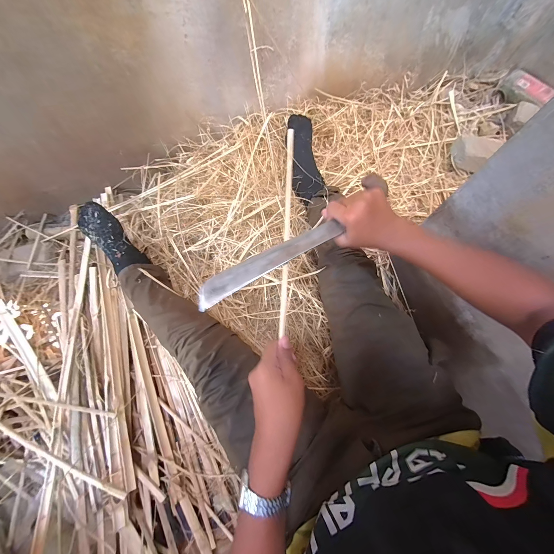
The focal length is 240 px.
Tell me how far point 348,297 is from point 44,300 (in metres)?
0.919

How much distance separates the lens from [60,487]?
0.534 meters

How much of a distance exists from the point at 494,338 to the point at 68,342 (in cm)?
101.3

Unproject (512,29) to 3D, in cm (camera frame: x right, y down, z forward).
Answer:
(75.1, -78.9, 77.3)

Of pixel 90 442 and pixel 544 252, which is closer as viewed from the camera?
pixel 544 252

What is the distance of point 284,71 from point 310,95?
115 mm

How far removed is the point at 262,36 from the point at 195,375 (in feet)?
2.551

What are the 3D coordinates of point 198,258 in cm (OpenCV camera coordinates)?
(-23.8, -5.7, 73.9)

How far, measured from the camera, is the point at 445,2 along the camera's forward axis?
65.9cm

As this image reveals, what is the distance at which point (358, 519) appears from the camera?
24.9 centimetres

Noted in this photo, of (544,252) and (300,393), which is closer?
(300,393)

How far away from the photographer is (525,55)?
0.853 metres

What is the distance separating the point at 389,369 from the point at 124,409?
0.644 meters

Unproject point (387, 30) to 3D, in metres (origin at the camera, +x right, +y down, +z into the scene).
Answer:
(0.315, -0.698, 0.687)

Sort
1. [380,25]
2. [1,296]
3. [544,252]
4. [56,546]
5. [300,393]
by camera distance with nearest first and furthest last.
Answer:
[300,393], [544,252], [56,546], [380,25], [1,296]

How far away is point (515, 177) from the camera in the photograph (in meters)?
0.343

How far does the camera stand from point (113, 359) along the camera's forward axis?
658mm

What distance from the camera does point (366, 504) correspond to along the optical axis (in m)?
0.258

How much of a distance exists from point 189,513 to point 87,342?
20.04 inches

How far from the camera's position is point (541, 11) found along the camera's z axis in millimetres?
757

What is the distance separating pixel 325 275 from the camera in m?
0.559

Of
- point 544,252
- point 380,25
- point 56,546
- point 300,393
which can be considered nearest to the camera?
point 300,393
